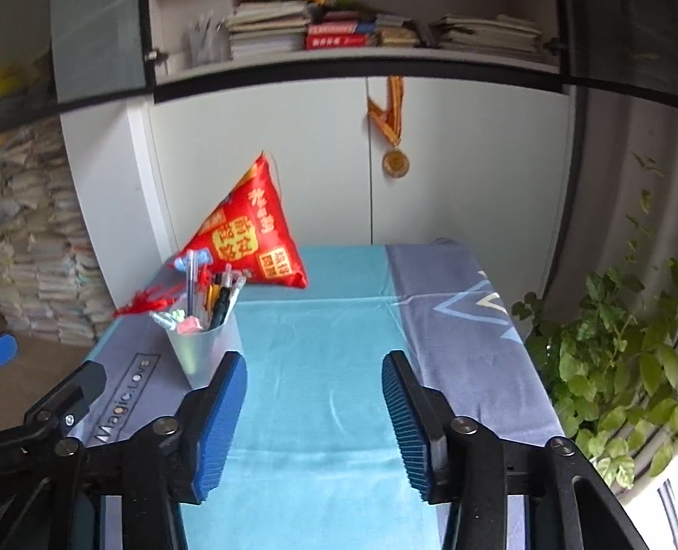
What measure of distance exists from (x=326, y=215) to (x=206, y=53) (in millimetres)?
498

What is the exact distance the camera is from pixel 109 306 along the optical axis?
3.339ft

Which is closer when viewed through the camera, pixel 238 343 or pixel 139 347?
pixel 238 343

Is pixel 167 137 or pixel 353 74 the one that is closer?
pixel 353 74

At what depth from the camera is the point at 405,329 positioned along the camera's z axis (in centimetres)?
44.2

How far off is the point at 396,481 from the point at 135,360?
0.35 m

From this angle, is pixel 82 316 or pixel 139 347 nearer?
pixel 139 347

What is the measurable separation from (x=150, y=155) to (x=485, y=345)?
823 mm

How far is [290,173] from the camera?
778 millimetres

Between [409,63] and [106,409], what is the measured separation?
0.83 metres

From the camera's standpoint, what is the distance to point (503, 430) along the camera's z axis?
29.5 centimetres

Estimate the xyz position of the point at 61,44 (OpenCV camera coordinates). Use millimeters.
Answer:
(-689, -586, 520)

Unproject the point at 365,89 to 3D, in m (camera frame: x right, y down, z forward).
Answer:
(0.063, -0.399, 0.678)

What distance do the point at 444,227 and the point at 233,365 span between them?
80.7 centimetres

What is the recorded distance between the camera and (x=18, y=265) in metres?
0.97

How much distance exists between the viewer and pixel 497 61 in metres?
0.64

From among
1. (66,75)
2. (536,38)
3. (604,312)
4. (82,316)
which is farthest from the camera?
(82,316)

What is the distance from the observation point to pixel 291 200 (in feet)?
2.66

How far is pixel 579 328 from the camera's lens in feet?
1.62

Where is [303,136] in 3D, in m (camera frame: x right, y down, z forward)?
(-0.075, -0.310, 0.733)

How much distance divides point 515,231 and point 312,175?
545mm

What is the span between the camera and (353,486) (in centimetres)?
26.2

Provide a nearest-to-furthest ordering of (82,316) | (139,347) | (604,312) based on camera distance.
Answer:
(139,347), (604,312), (82,316)
